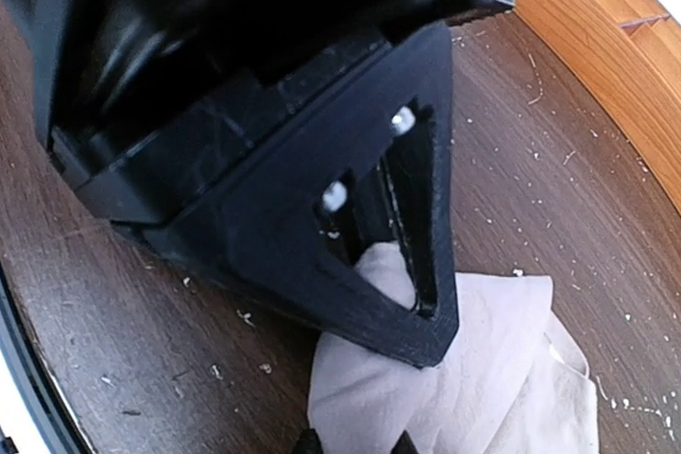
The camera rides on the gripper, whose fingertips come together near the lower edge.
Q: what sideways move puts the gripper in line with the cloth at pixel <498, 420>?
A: Right: 1.7 inches.
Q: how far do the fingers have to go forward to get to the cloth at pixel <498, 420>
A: 0.5 inches.
